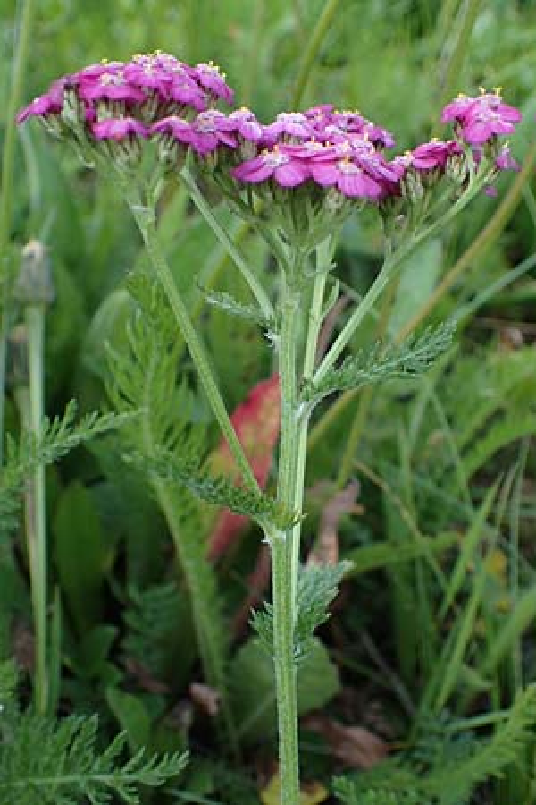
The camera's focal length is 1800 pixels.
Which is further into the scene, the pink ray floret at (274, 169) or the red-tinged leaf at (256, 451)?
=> red-tinged leaf
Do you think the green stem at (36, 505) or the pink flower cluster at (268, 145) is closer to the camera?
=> pink flower cluster
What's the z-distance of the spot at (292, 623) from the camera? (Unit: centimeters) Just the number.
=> 24.4
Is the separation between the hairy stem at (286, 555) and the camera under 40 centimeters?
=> Yes
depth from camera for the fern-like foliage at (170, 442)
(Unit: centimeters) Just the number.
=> 29.0
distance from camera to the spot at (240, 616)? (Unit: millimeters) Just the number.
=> 329
